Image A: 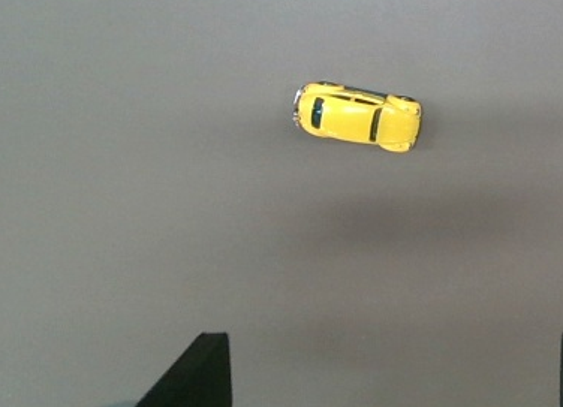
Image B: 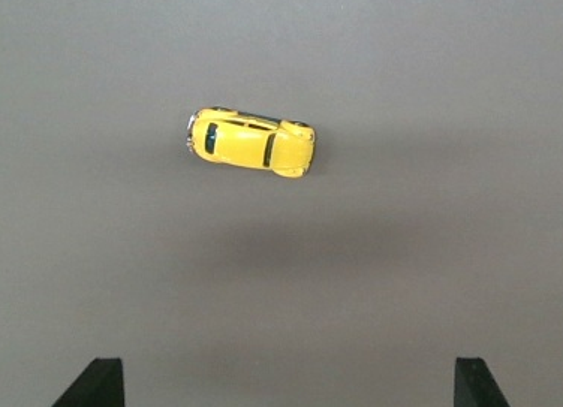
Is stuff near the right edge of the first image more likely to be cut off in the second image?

No

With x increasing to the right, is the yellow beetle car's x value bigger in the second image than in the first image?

No

